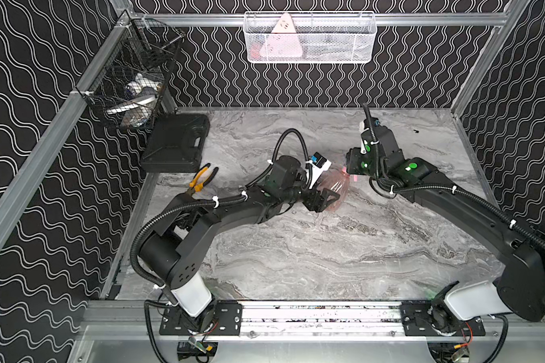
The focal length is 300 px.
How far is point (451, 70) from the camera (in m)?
1.126
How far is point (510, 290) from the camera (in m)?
0.452
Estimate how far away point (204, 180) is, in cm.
100.6
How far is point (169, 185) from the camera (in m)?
1.006
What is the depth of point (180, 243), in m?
0.469
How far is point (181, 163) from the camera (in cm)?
100.2
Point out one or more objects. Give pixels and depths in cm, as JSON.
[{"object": "black plastic case", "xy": [176, 142], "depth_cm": 105.8}, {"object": "white items in basket", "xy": [142, 91], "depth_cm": 88.0}, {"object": "aluminium base rail", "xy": [105, 321], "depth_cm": 77.0}, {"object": "black wire mesh basket", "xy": [127, 91], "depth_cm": 85.8}, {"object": "pink triangle card", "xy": [282, 41], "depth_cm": 91.6}]
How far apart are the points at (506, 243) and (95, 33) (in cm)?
103.9
